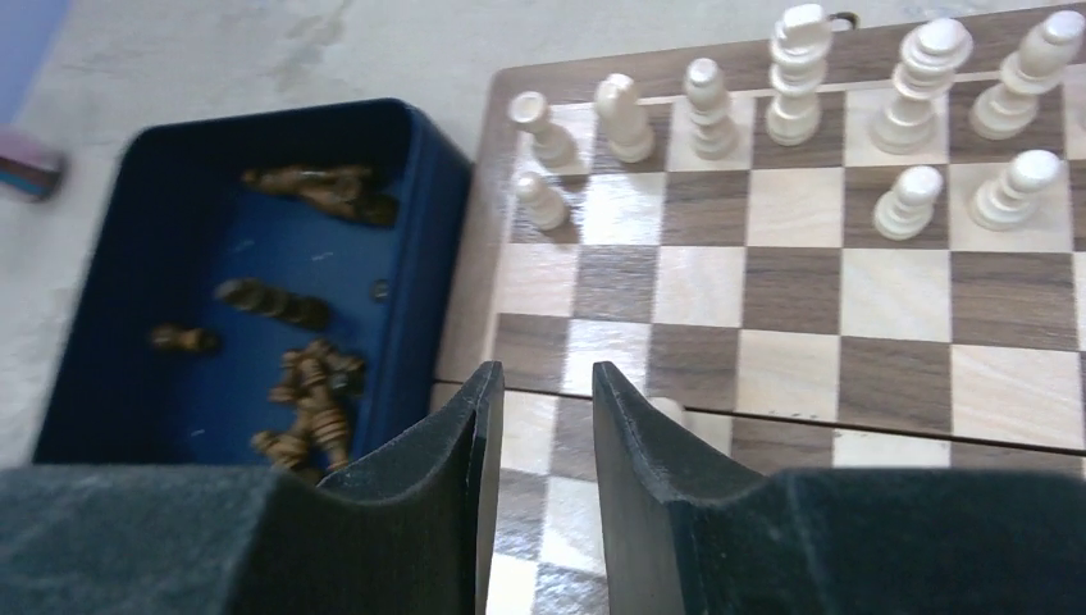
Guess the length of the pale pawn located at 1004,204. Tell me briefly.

It comes to about 0.027 metres.

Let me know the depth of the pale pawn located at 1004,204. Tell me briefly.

About 0.162 metres from the camera.

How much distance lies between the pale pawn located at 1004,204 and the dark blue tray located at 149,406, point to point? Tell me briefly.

It's about 0.387 metres.

